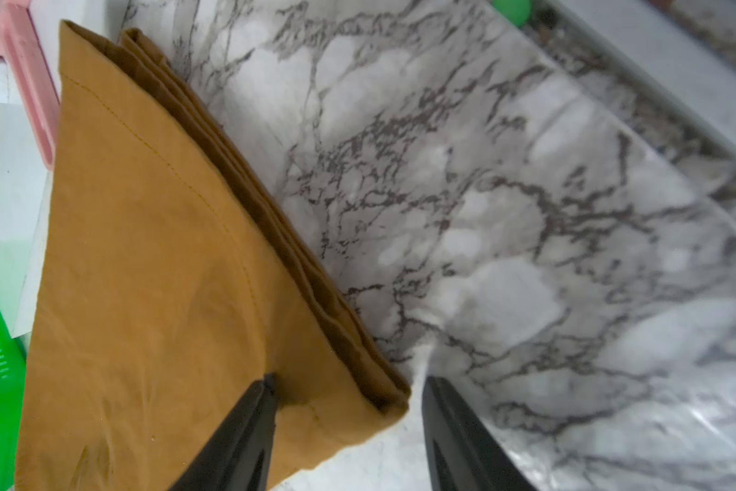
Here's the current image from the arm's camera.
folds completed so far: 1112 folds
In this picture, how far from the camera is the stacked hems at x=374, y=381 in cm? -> 9.3
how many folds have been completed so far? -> 1112 folds have been completed so far.
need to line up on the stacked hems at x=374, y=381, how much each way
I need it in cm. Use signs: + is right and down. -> (0.5, -0.7)
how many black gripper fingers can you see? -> two
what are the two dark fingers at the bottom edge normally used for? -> gripping and picking things up
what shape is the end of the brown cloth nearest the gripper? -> It comes to a blunt, pointed corner.
